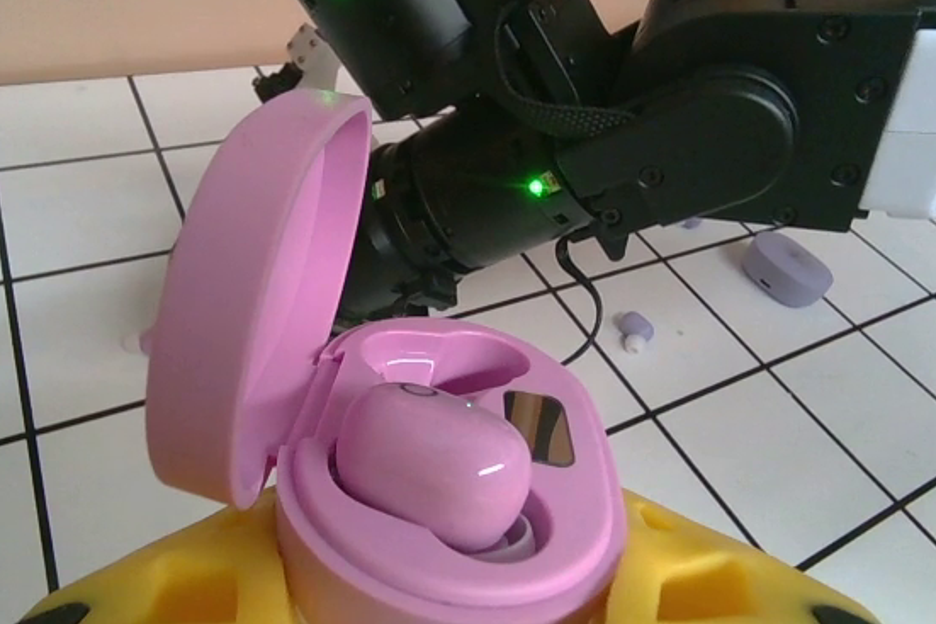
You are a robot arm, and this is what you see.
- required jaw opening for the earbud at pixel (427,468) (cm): 1.4
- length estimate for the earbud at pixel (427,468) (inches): 0.8
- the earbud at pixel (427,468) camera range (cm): 6.6
